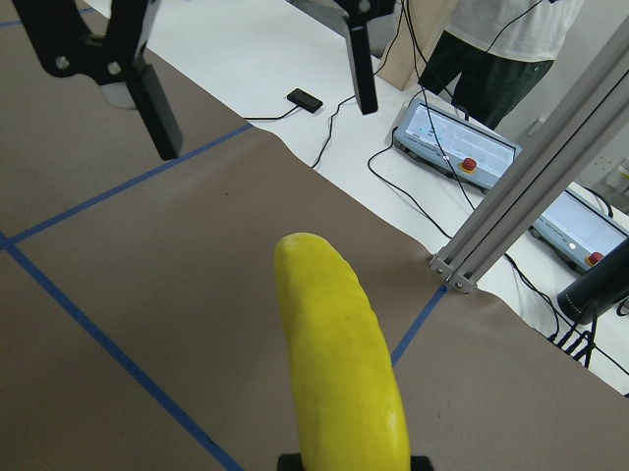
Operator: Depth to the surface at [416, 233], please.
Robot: It's about 86.1 centimetres away.
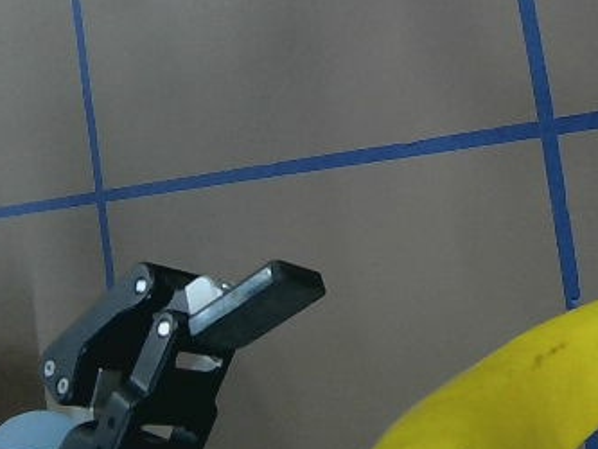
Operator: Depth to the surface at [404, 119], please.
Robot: It's about 53.4 centimetres away.
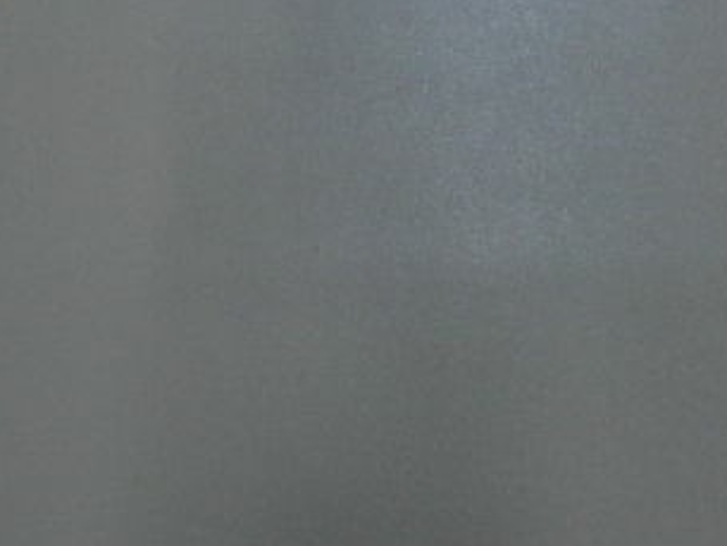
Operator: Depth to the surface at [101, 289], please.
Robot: It's about 41.9 centimetres away.
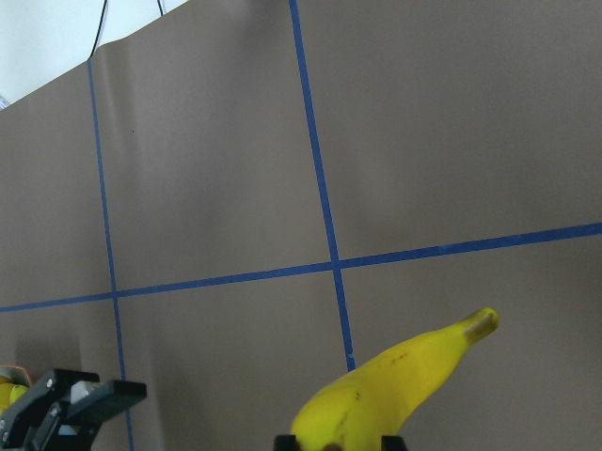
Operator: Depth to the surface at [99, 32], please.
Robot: It's about 88.9 centimetres away.
